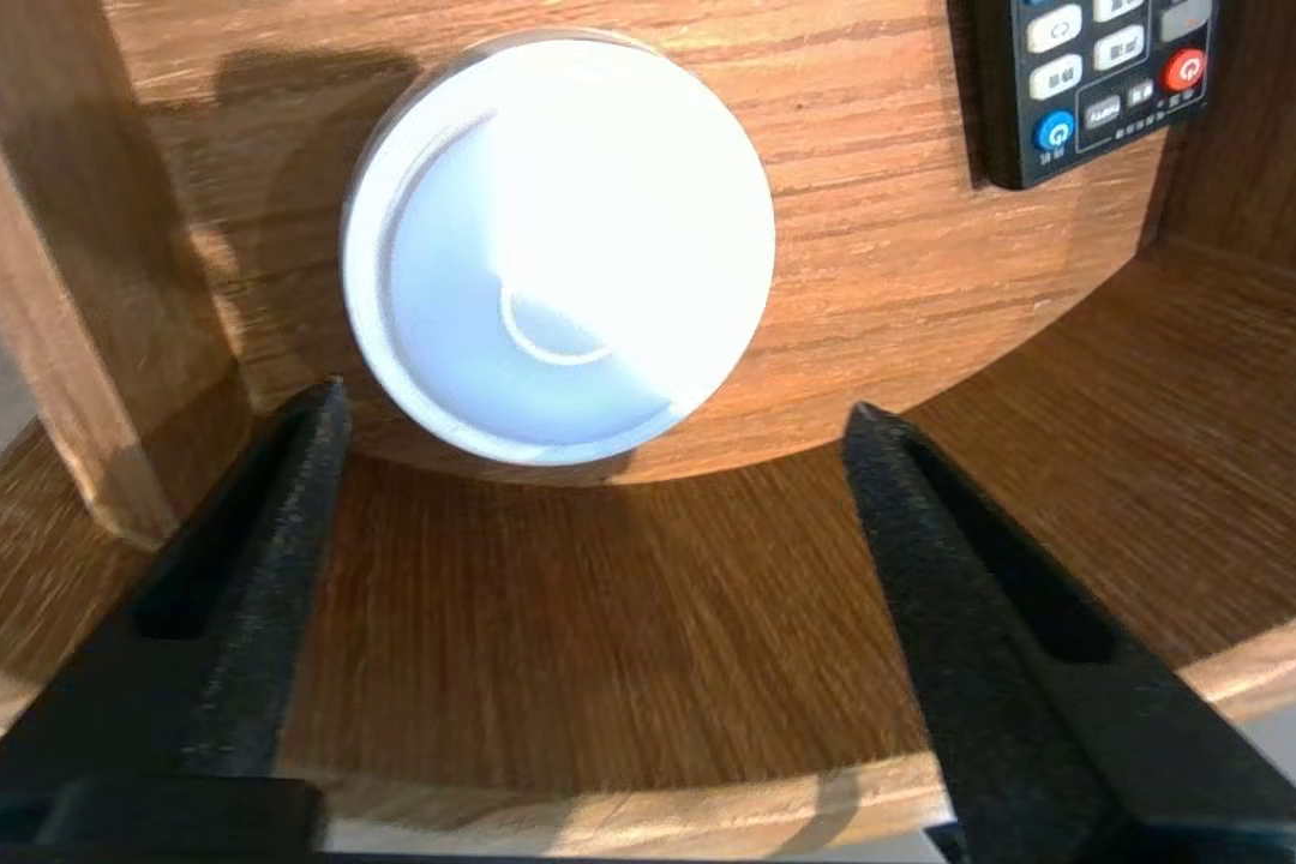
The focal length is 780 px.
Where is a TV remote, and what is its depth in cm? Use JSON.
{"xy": [1087, 84], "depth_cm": 17.7}
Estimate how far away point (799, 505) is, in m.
0.216
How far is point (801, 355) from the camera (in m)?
0.221
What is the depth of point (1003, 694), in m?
0.076
